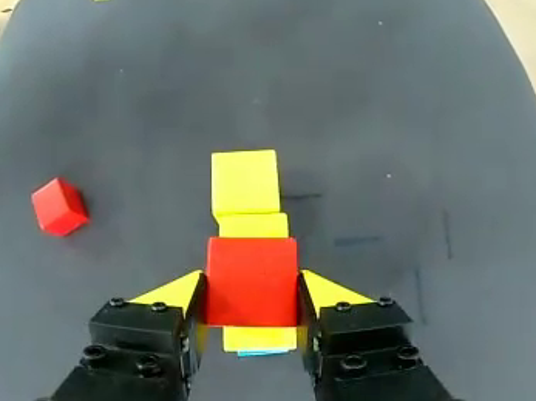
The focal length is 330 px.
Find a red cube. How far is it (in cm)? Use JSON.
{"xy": [59, 207], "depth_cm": 20.4}
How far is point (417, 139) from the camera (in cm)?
25.2
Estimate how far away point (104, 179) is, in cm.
24.3
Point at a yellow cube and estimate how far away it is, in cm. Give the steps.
Position in the image: (244, 176)
Endpoints: (212, 186), (276, 181)
Apparent span = sqrt((276 - 212)^2 + (186 - 181)^2) = 64 px
True span ≈ 2.9 cm
Distance = focal length * true span / apparent span = 330 * 2.9 / 64 = 15.0 cm
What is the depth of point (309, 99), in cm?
26.9
